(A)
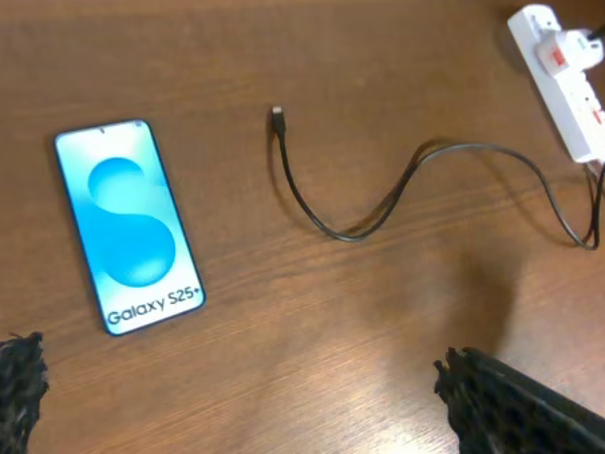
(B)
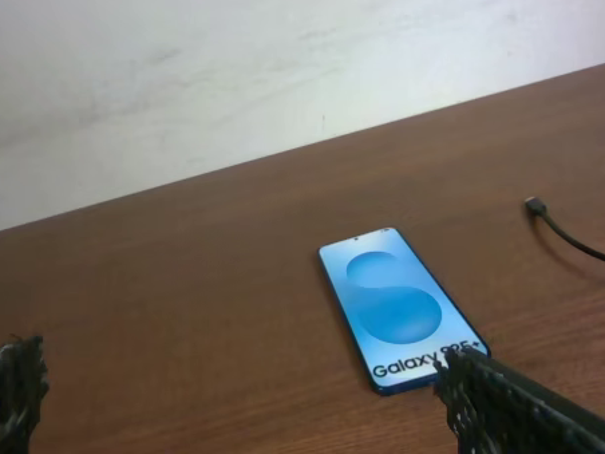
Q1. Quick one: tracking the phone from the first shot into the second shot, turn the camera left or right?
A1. Right

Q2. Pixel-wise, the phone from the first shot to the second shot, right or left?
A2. Right

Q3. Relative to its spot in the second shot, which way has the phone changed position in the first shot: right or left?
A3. Left

